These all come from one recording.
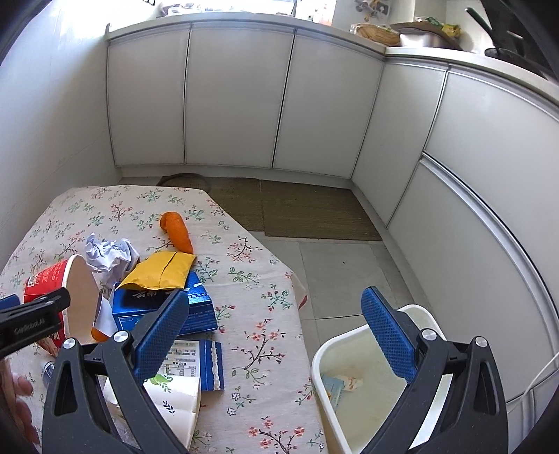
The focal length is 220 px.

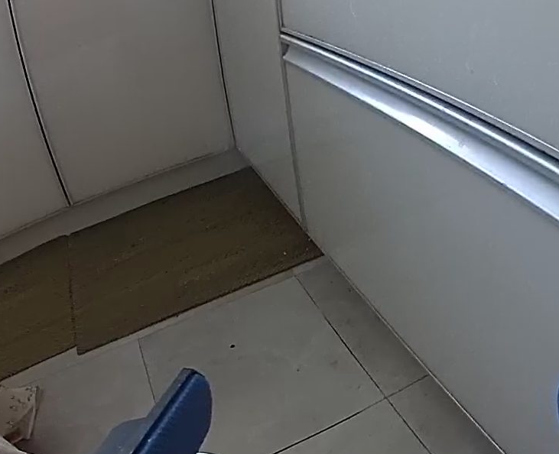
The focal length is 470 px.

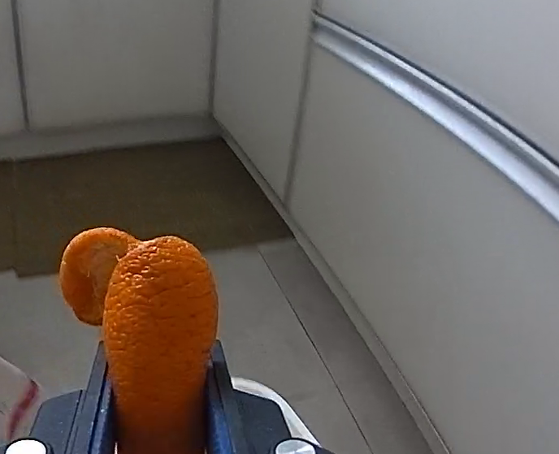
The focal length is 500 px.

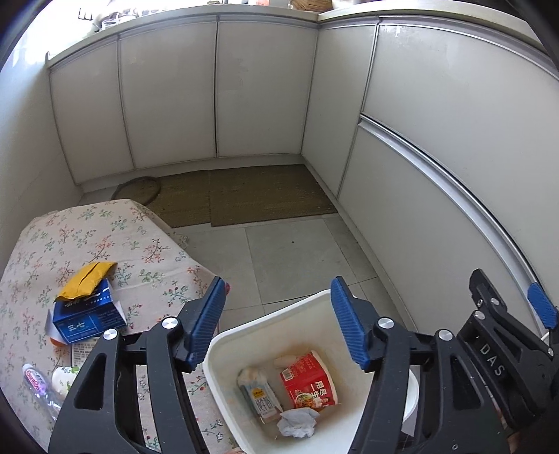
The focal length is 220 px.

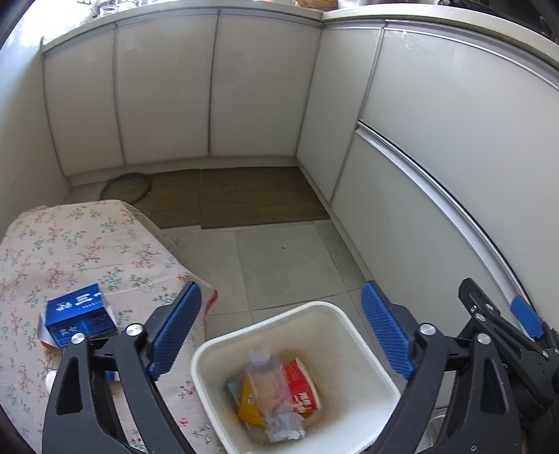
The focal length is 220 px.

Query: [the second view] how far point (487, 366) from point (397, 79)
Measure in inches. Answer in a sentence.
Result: Going straight from point (487, 366) to point (397, 79) covers 10.4 inches.
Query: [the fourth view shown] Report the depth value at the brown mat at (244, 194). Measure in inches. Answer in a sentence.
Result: The brown mat at (244, 194) is at a depth of 33.8 inches.
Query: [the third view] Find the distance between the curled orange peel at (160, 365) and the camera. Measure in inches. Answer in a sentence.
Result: The z-distance from the camera to the curled orange peel at (160, 365) is 3.5 inches.
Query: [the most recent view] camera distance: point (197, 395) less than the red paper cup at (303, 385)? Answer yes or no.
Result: yes
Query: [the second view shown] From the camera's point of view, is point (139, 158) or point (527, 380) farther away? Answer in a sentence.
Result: Comparing point (139, 158) and point (527, 380), the more distant object is point (139, 158).
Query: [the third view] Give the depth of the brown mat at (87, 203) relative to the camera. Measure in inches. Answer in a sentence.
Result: The brown mat at (87, 203) has a depth from the camera of 34.9 inches.
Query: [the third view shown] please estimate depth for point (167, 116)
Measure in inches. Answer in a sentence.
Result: Along the camera's viewing axis, point (167, 116) is 41.2 inches out.
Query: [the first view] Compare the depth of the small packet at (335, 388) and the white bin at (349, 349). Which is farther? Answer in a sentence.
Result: Of the small packet at (335, 388) and the white bin at (349, 349), the one farther from the camera is the small packet.
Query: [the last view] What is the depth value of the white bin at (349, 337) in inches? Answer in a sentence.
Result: The camera is separated from the white bin at (349, 337) by 10.9 inches.
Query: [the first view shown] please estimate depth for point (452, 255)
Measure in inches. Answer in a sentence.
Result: From where the picture was taken, point (452, 255) is about 16.3 inches away.
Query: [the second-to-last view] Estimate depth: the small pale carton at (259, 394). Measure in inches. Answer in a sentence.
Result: Looking through the camera, the small pale carton at (259, 394) is about 13.5 inches away.
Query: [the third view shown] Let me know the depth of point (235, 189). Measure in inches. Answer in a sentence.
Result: Seen from the camera, point (235, 189) lies at a depth of 39.2 inches.
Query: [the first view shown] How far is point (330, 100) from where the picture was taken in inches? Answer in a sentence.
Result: From the lens, point (330, 100) is about 29.4 inches away.
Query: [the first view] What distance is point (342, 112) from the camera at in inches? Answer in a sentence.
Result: The estimated depth of point (342, 112) from the camera is 30.9 inches.
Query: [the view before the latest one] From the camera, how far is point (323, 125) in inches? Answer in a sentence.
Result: The image puts point (323, 125) at a depth of 29.6 inches.
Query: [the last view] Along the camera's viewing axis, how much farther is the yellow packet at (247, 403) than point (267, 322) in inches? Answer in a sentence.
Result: The additional distance from the camera to the yellow packet at (247, 403), beyond point (267, 322), is 2.4 inches.
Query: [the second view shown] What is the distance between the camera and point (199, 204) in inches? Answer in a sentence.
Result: Point (199, 204) appears at a camera distance of 40.7 inches.
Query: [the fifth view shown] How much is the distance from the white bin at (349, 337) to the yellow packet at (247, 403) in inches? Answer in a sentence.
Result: A string stretched from the white bin at (349, 337) to the yellow packet at (247, 403) would measure 10.1 inches.
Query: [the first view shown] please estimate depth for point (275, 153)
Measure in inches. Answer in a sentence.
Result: The range from the camera to point (275, 153) is 35.6 inches.
